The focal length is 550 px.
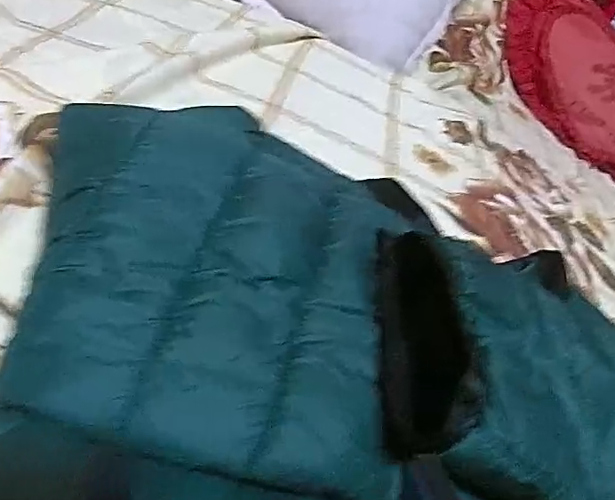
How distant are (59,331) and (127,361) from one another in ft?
0.088

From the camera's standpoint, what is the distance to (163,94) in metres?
0.381

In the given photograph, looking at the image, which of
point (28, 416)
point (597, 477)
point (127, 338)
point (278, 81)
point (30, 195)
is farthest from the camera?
point (278, 81)

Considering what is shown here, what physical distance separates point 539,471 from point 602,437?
2.30 inches

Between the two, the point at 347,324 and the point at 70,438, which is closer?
the point at 70,438

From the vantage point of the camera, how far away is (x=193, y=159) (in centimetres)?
25.0

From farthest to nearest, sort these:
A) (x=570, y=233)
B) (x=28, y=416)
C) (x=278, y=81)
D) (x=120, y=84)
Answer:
(x=570, y=233)
(x=278, y=81)
(x=120, y=84)
(x=28, y=416)

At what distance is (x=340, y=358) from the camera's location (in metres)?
0.205

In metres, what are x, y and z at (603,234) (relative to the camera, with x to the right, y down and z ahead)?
(0.373, -0.032, 0.623)

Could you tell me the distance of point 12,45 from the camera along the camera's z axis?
356mm

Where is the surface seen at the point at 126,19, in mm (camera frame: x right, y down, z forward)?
(-160, -219, 457)

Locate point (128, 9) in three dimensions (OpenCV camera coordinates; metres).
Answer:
(-0.166, -0.239, 0.476)

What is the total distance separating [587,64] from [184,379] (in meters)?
1.056

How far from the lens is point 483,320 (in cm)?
22.8

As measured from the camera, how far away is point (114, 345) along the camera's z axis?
0.576ft

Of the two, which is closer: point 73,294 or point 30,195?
point 73,294

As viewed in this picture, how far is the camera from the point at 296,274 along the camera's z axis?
0.225 meters

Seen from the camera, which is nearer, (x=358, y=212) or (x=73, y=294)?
(x=73, y=294)

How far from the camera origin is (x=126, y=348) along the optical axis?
0.177 m

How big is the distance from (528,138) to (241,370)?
31.67 inches

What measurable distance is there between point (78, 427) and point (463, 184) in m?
0.423

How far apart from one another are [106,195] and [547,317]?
218 mm

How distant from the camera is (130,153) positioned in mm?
236
